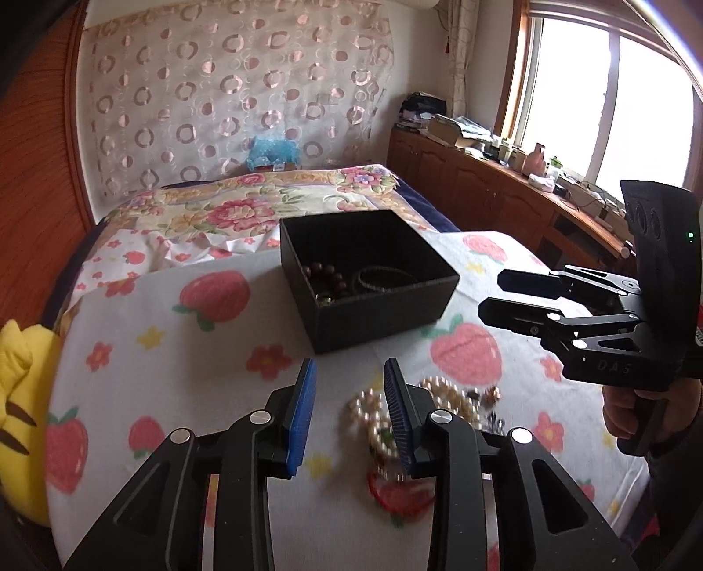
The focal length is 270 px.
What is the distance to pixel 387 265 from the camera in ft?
0.975

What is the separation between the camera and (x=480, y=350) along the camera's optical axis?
0.230 metres

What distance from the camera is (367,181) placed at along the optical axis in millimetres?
1257

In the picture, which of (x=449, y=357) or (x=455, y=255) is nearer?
(x=449, y=357)

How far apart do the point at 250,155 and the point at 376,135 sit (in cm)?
100.8

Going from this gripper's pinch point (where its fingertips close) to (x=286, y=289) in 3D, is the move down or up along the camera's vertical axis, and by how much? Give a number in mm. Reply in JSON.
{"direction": "up", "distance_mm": 44}

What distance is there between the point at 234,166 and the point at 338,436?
2.021m

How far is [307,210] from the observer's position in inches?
39.09

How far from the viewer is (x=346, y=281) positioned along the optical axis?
0.884ft

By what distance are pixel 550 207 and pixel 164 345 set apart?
4.746 ft

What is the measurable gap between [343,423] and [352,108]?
2.124 metres

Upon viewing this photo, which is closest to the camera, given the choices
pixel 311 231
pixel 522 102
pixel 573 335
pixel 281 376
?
pixel 573 335

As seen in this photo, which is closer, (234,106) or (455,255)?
(455,255)

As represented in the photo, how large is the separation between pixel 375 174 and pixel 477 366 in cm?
128.5

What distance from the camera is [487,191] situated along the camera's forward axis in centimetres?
131.2

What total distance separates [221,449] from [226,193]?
48.12 inches

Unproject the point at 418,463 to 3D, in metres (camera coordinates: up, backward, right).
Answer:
(-0.045, -0.062, 0.018)

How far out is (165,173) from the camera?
1.435m

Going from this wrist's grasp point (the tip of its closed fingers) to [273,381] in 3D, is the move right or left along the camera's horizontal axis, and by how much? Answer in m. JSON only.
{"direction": "left", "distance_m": 0.057}

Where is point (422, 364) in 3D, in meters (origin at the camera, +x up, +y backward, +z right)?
(-0.055, -0.214, 0.059)

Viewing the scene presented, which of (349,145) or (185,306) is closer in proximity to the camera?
(185,306)

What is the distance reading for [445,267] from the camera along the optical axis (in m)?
0.227

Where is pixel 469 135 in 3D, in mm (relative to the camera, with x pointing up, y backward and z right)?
(1023, -1353, 742)

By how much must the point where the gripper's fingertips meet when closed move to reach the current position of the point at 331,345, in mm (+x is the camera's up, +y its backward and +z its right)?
(-1, -74, -14)

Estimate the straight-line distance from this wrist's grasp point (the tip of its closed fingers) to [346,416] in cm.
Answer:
6.4

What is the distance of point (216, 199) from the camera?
1008 mm

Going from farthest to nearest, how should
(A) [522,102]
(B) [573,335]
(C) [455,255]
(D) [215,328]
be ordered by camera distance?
(A) [522,102]
(C) [455,255]
(D) [215,328]
(B) [573,335]
